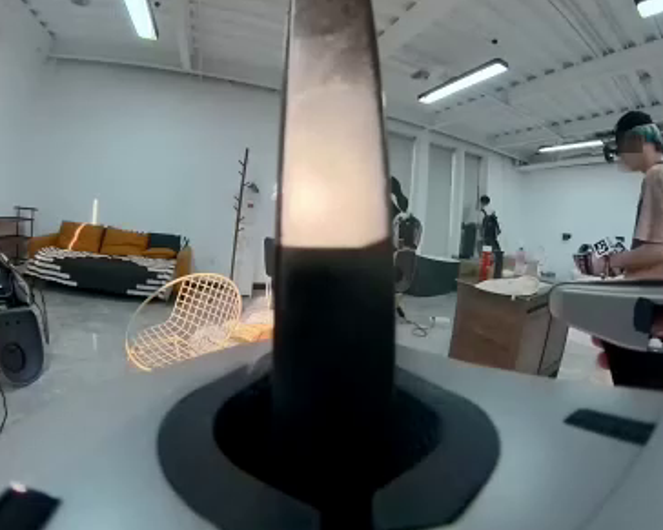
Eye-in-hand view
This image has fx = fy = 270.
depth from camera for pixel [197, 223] Pixel [197, 223] sits about 312.2 centimeters away.
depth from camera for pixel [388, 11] Pixel [388, 11] sits about 167.7 centimeters away.
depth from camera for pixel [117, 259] Pixel [117, 259] sits about 246.9 centimeters away.
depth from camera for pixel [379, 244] Pixel [379, 244] sits about 6.8 centimeters away.
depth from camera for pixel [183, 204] Pixel [183, 204] sits about 301.0 centimeters away.
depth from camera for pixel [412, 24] Pixel [412, 24] sits about 168.5 centimeters away.
